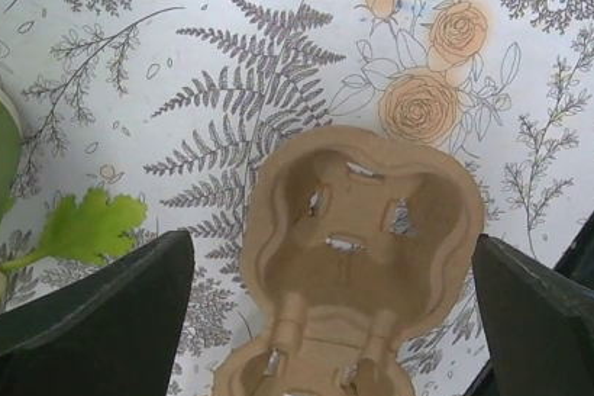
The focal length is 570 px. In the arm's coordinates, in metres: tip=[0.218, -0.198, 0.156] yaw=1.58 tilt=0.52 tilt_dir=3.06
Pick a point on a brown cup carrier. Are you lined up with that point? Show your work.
Brown cup carrier: pixel (364, 221)
Where the gripper would land: (324, 142)
Offset right in the picture ≈ 0.022 m
Offset up in the picture ≈ -0.056 m
Picture right, in the arm's axes = (cos(yaw), sin(yaw)) = (cos(1.58), sin(1.58)) = (-0.009, 1.000)
Picture up, in the arm's axes = (-sin(yaw), cos(yaw)) = (-1.000, -0.009)
Move = offset right × picture right + offset up × picture up = 0.022 × (-0.009, 1.000) + (-0.056) × (-1.000, -0.009) = (0.056, 0.023) m
Target = tip + move = (0.218, -0.198) + (0.056, 0.023) = (0.274, -0.175) m
Length of the move = √(0.056² + 0.023²) = 0.061 m
Lined up (within 0.02 m)? 0.061 ≥ 0.02, so no
